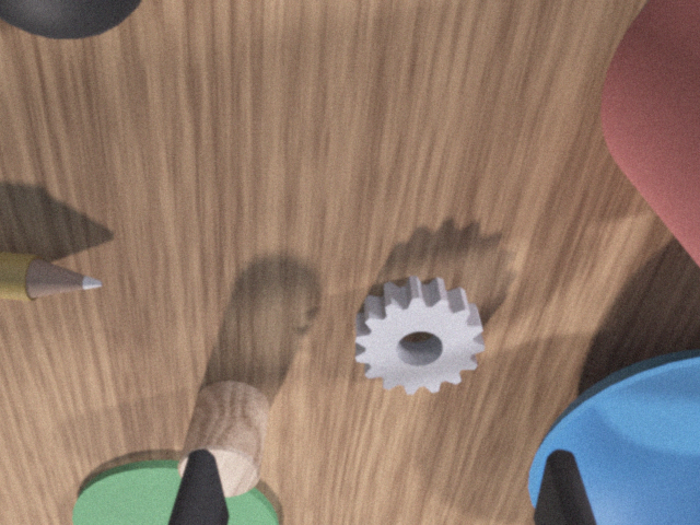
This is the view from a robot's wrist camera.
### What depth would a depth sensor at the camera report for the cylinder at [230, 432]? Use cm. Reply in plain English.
The depth is 20 centimetres.

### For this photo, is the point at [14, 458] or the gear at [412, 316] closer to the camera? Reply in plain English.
It's the gear at [412, 316].

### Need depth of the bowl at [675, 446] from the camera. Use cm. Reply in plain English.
That's 24 centimetres.

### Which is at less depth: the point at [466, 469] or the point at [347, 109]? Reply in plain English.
That would be the point at [347, 109].

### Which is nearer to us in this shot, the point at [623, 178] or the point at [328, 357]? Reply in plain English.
It looks like the point at [623, 178] is nearer.

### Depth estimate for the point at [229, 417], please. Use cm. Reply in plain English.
Approximately 21 centimetres.

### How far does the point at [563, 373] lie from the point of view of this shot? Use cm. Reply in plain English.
Roughly 22 centimetres.

